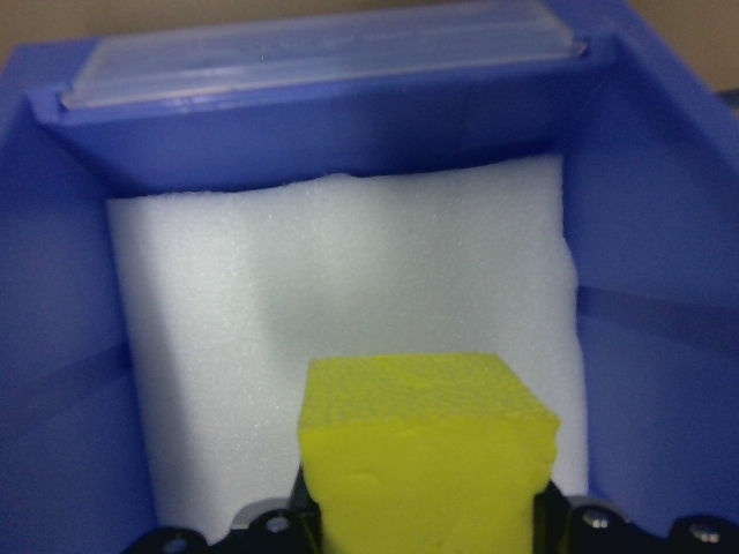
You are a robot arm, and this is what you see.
The direct distance between the yellow block at 427,456 and point 423,106 works out to 109 millimeters.
The distance separating point 702,293 and point 259,266 is roughly 143 millimeters.
The picture puts the yellow block at 427,456 at a depth of 134 millimeters.
Taking depth into account, point 183,432 and point 67,96 are 122 millimeters apart.
Along the viewing axis, point 183,432 lies beyond point 67,96 by 40 millimeters.
The camera is separated from point 259,266 by 200 millimeters.
